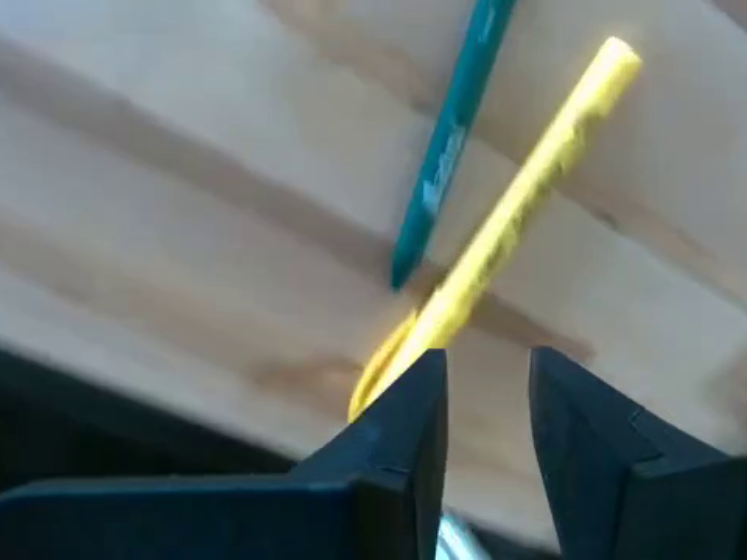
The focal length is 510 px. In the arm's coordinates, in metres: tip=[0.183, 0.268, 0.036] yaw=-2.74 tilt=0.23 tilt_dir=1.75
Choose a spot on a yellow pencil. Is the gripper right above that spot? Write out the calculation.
Yellow pencil: pixel (425, 332)
Where the gripper would land: (482, 258)
Offset right in the image ≈ -0.017 m
Offset up in the image ≈ -0.024 m
Image right, in the arm's axes = (cos(yaw), sin(yaw)) = (cos(-2.74), sin(-2.74)) = (-0.920, -0.391)
Image up, in the arm's axes = (-sin(yaw), cos(yaw)) = (0.391, -0.920)
Move = offset right * image right + offset up * image up = -0.017 * (-0.920, -0.391) + (-0.024) * (0.391, -0.920) = (0.006, 0.029) m
Target = tip + move = (0.183, 0.268) + (0.006, 0.029) = (0.189, 0.297) m
Length of the move = sqrt(0.006^2 + 0.029^2) = 0.030 m
Lined up (within 0.02 m)? 0.030 >= 0.02, so no
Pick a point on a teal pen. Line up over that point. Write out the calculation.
Teal pen: pixel (470, 70)
Where the gripper would land: (482, 258)
Offset right in the image ≈ -0.005 m
Offset up in the image ≈ 0.051 m
Image right, in the arm's axes = (cos(yaw), sin(yaw)) = (cos(-2.74), sin(-2.74)) = (-0.920, -0.391)
Image up, in the arm's axes = (-sin(yaw), cos(yaw)) = (0.391, -0.920)
Move = offset right * image right + offset up * image up = -0.005 * (-0.920, -0.391) + 0.051 * (0.391, -0.920) = (0.025, -0.045) m
Target = tip + move = (0.183, 0.268) + (0.025, -0.045) = (0.208, 0.223) m
Length of the move = sqrt(0.025^2 + (-0.045)^2) = 0.051 m
Lined up to begin with (within 0.02 m)? 0.051 >= 0.02, so no
